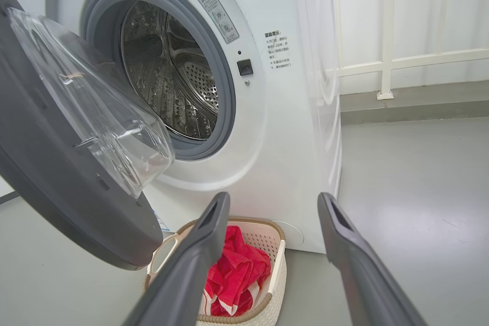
[request] Is the sticker too wide for the fingers, given they open to 8.2 cm? True or false?
[reply] False
[request] In this photo, which way must the washing machine at (227, 61) travel vertically to reach the basket at (263, 236): up or down?
[reply] Down
[request] Answer farther or closer: relative to the camera, which way must the basket at (263, 236) move to reach the washing machine at (227, 61)?
[reply] Closer
[request] Imagine the robot picked up the basket at (263, 236) and placed it at the sticker. Would it have moved the object closer to the camera or farther from the camera?
[reply] Closer
[request] Compared with the basket at (263, 236), is the sticker down or up in the picture?
[reply] Up
